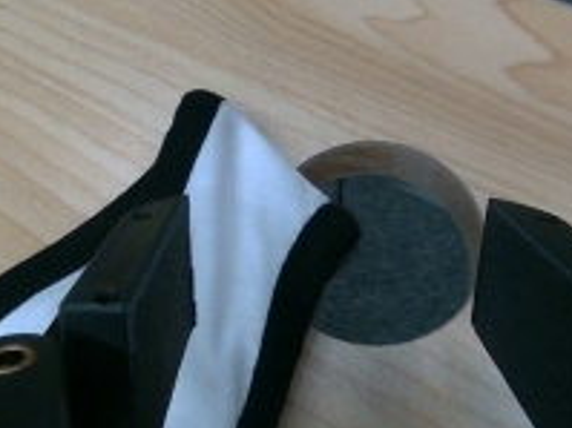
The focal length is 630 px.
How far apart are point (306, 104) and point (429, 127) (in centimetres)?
3.1

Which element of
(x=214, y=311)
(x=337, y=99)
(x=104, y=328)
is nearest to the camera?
(x=104, y=328)

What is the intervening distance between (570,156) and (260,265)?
82mm

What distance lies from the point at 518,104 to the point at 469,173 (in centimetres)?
2.4

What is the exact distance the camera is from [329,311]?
0.137 m

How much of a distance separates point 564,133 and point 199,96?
0.297 ft

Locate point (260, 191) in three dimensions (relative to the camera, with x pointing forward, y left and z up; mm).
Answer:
(123, 5, 5)

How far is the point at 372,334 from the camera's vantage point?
0.135 meters

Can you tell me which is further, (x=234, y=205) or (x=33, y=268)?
(x=33, y=268)

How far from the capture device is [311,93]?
0.161 metres

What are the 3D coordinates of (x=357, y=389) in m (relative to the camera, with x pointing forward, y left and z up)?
(0.129, -0.015, -0.036)

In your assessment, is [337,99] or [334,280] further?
[337,99]

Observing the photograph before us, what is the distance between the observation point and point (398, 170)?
0.154 m

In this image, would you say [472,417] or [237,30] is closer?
[472,417]

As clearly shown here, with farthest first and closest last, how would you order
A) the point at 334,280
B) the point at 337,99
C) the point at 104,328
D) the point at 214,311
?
the point at 337,99 > the point at 334,280 > the point at 214,311 > the point at 104,328

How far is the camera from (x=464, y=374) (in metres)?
0.129

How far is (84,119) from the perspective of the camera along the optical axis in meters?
0.162

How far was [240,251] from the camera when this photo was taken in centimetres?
12.0

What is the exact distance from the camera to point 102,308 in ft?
0.208

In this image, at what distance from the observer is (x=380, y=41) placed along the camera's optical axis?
166mm

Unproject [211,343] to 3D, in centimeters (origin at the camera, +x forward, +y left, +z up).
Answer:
(11.4, 1.4, -2.3)

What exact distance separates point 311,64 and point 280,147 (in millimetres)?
27

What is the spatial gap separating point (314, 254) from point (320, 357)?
2.6 centimetres
